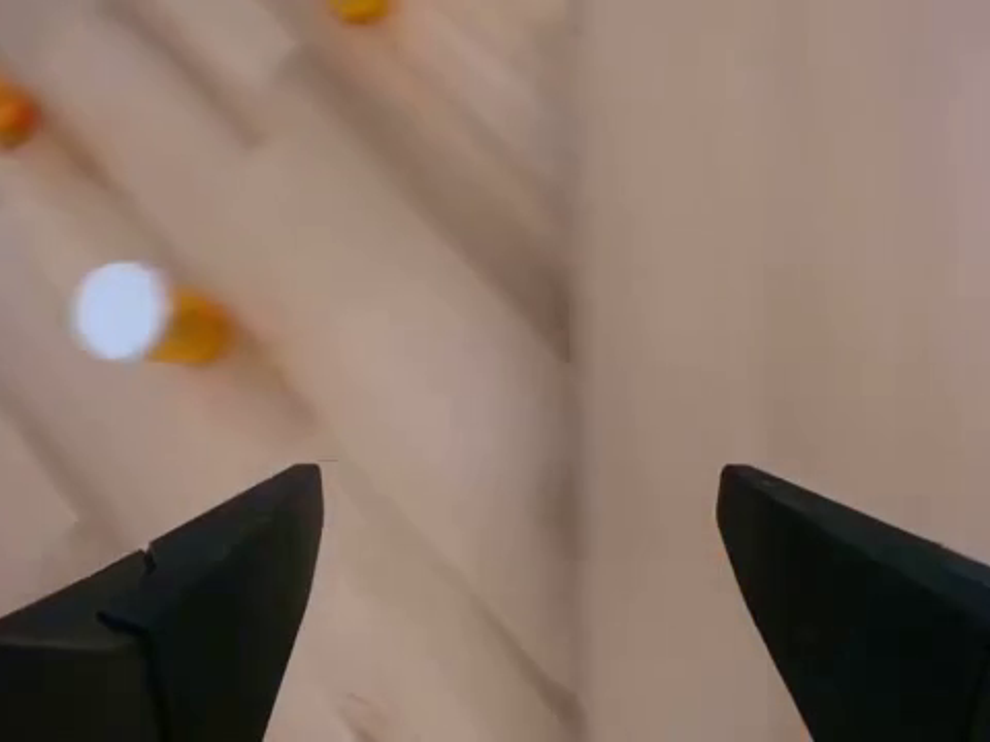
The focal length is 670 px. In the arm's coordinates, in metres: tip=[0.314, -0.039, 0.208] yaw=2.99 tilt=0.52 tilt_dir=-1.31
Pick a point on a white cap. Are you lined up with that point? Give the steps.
White cap: at (124, 297)
Going straight down, the gripper lands at: (581, 468)
Gap right in the image ~ -0.200 m
Gap up in the image ~ 0.074 m
Image right, in the arm's axes = (cos(yaw), sin(yaw)) = (cos(2.99), sin(2.99)) = (-0.989, 0.151)
Image up, in the arm's axes = (-sin(yaw), cos(yaw)) = (-0.151, -0.989)
Move = gap right * image right + gap up * image up = -0.200 * (-0.989, 0.151) + 0.074 * (-0.151, -0.989) = (0.187, -0.103) m
Target = tip + move = (0.314, -0.039) + (0.187, -0.103) = (0.501, -0.142) m
Distance to move = sqrt(0.187**2 + (-0.103)**2) = 0.213 m
Lined up (within 0.02 m)? 0.213 >= 0.02, so no
